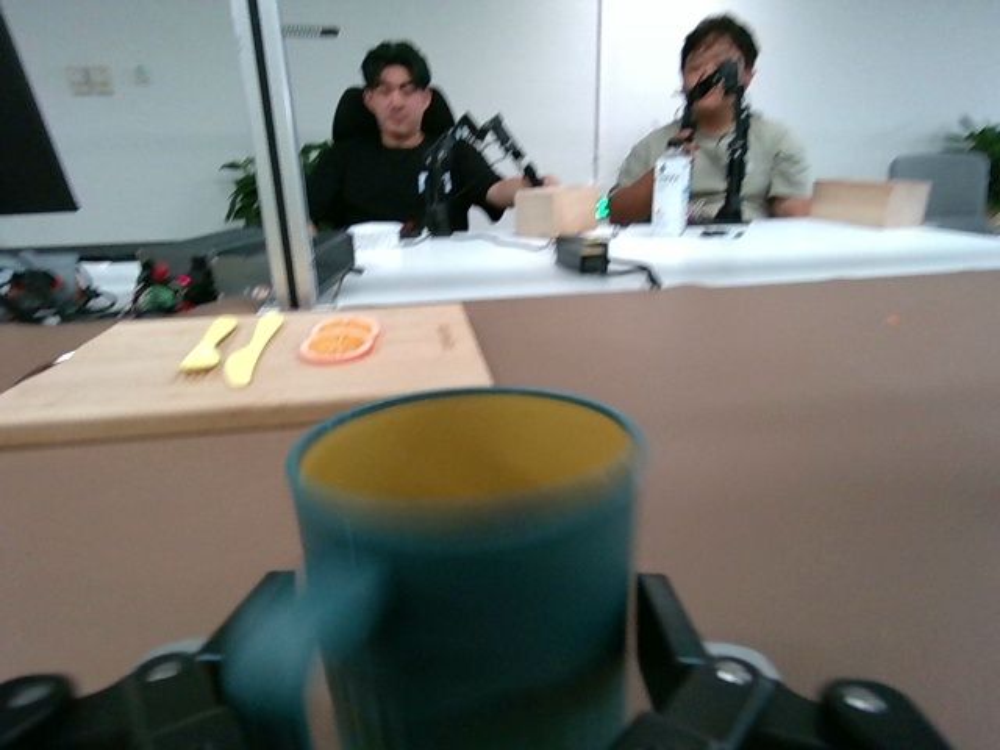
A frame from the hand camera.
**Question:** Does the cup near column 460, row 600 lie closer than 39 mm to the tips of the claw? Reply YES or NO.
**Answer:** NO

